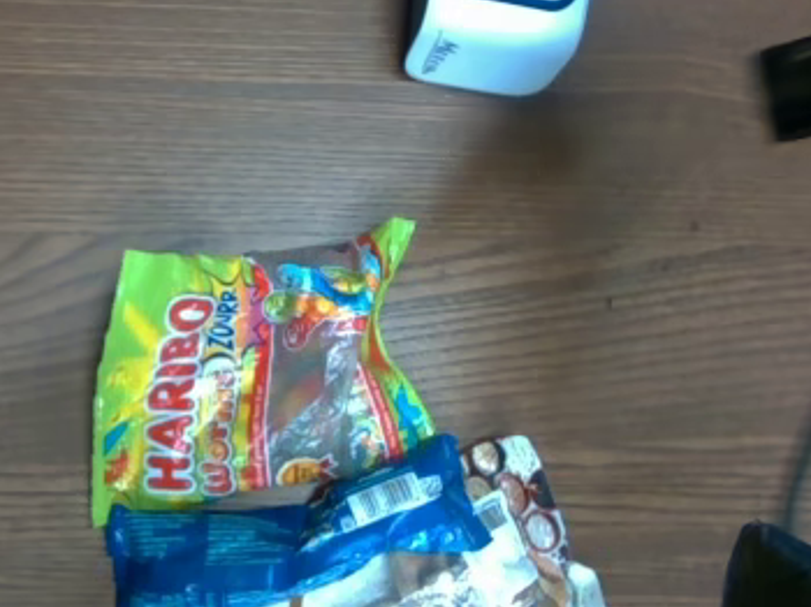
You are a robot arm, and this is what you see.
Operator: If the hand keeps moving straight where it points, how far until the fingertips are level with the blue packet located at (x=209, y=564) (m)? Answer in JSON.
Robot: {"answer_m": 0.194}
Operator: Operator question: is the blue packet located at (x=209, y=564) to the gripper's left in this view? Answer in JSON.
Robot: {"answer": true}
